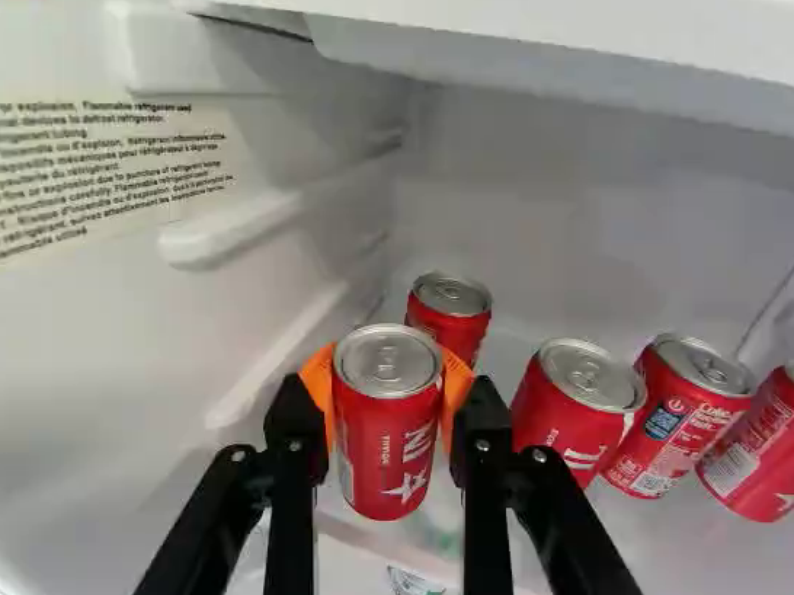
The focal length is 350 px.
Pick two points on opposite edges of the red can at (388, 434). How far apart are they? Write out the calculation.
True size ≈ 11.0 cm
Edge pixels: (388, 325), (388, 520)
Size in the image = 520 - 325 = 195 px
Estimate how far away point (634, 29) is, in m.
0.068
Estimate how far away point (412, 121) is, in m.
0.324
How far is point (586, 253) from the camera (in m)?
0.334
